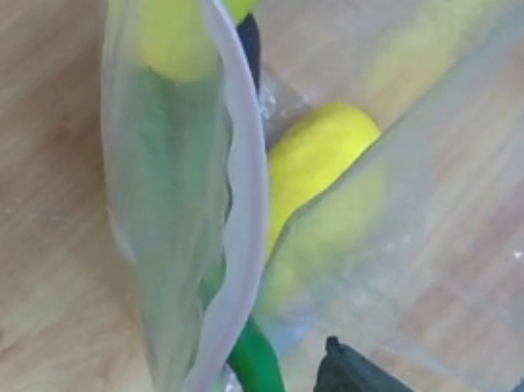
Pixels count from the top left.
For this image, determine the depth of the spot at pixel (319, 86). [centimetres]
45.8 centimetres
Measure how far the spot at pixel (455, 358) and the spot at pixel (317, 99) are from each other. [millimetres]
153 millimetres
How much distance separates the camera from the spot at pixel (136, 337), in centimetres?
40.1 centimetres
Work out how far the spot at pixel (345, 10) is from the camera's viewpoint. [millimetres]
462 millimetres
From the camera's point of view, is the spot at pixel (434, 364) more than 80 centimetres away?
no
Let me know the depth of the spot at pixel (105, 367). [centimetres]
39.3 centimetres
